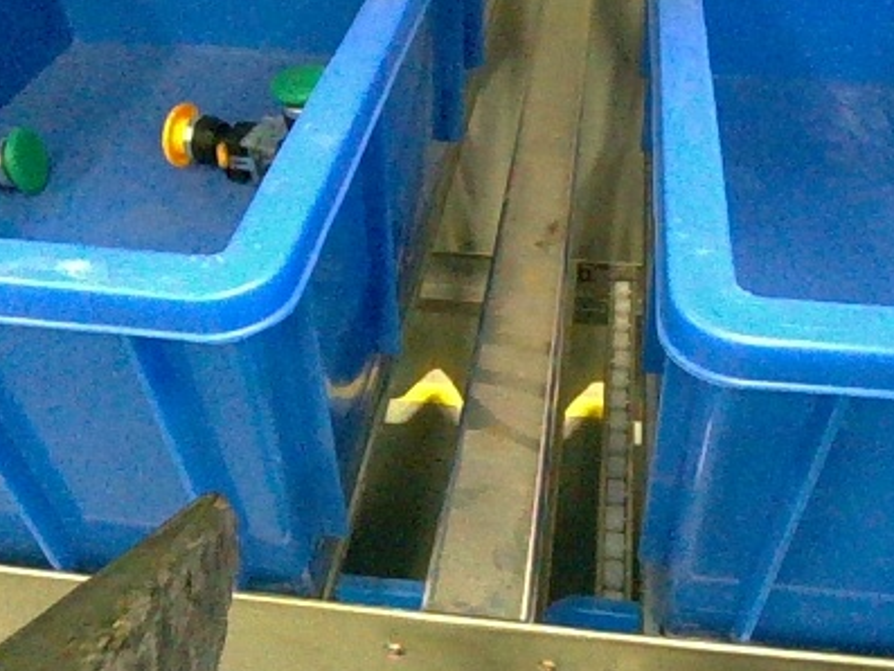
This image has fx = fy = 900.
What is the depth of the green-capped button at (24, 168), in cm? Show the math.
Physical size ≈ 3.9 cm
Endpoints: (24, 129), (24, 192)
Size in pixels = 192 - 129 = 63 px
Depth = focal length * physical size / size in pixels = 900 * 3.9 / 63 = 55.7 cm
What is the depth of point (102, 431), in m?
0.27
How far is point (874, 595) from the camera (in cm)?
29.3
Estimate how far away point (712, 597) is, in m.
0.30
